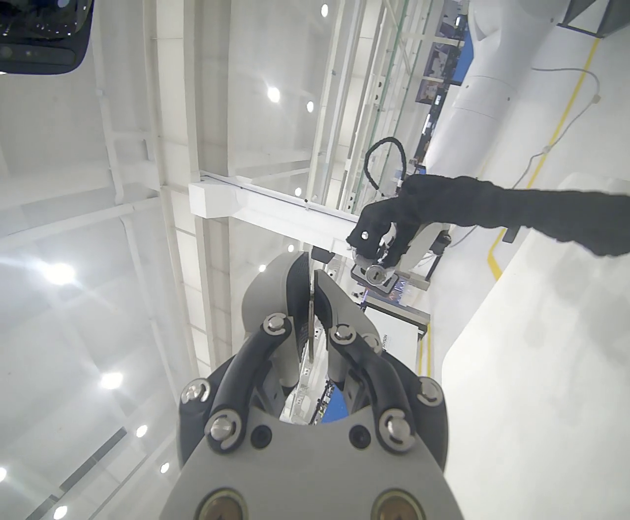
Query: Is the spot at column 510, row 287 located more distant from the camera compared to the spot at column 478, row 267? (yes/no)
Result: No
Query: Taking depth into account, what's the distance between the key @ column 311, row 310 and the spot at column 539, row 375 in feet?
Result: 1.4
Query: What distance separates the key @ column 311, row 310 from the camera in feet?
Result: 0.4
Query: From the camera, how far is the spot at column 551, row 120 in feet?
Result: 6.7
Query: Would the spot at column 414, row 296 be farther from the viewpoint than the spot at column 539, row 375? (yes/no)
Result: Yes
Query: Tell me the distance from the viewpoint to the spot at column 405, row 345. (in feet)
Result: 11.1
